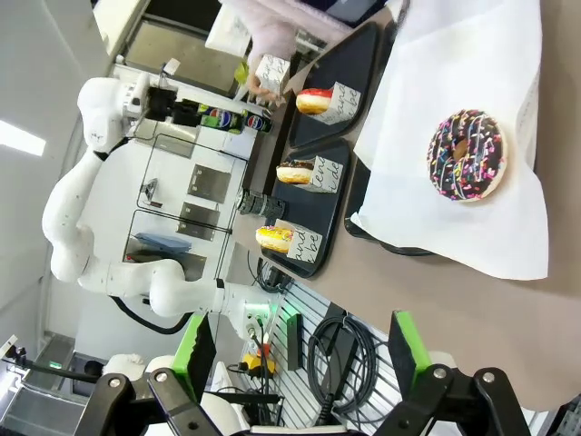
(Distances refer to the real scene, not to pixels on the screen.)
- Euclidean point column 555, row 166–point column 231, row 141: 391.2 cm
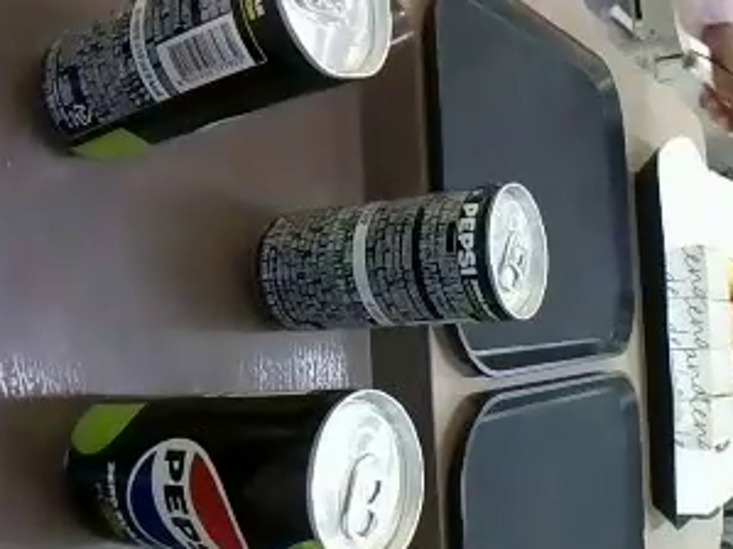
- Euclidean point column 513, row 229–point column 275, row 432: 13.7 cm
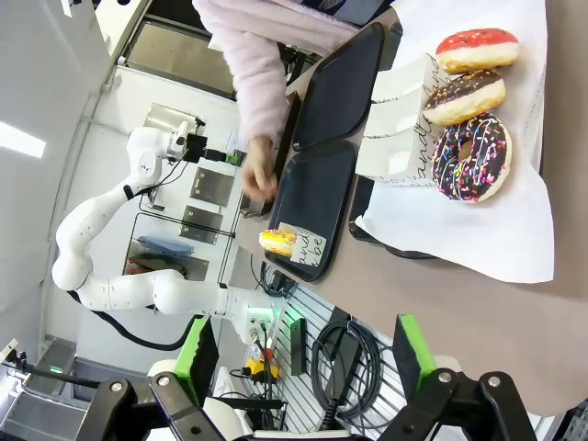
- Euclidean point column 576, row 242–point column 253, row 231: 86.7 cm
